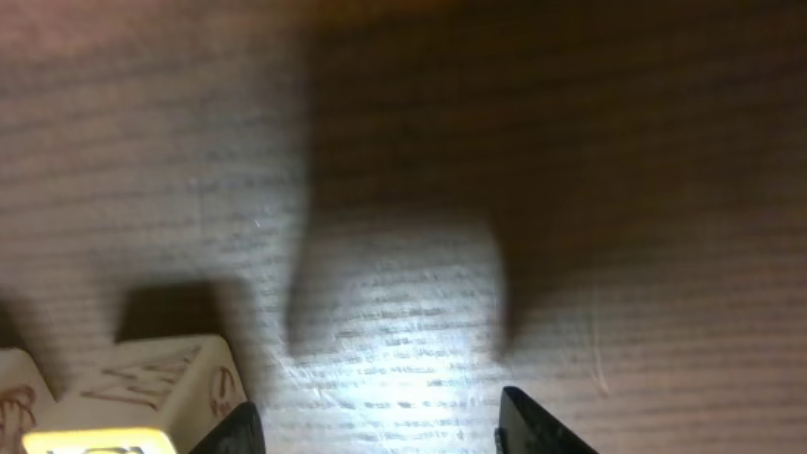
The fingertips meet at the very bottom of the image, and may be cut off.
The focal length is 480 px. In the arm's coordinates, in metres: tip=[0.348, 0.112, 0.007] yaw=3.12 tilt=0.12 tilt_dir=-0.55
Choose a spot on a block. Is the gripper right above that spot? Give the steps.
Block: pixel (145, 406)
Where the gripper would land: (375, 383)
Gap right in the picture ≈ -0.041 m
Gap up in the picture ≈ 0.009 m (as if seen from straight overhead; perspective puts the point's pixel below the landing spot)
Picture right, in the arm's axes = (cos(yaw), sin(yaw)) = (cos(3.12), sin(3.12)) = (-1.000, 0.022)
Picture up, in the arm's axes = (-sin(yaw), cos(yaw)) = (-0.022, -1.000)
Move = gap right × picture right + gap up × picture up = -0.041 × (-1.000, 0.022) + 0.009 × (-0.022, -1.000) = (0.041, -0.010) m
Goal = tip + move = (0.348, 0.112) + (0.041, -0.010) = (0.389, 0.102) m
Length of the move = √(0.041² + (-0.010)²) = 0.042 m
Lined up (within 0.02 m)? 0.042 ≥ 0.02, so no
